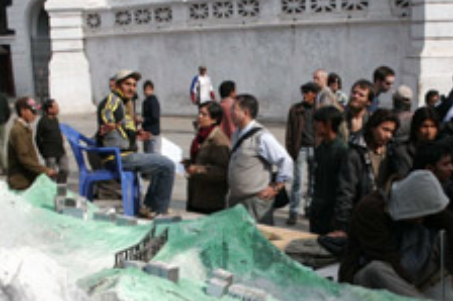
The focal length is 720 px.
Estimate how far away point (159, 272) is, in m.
3.712
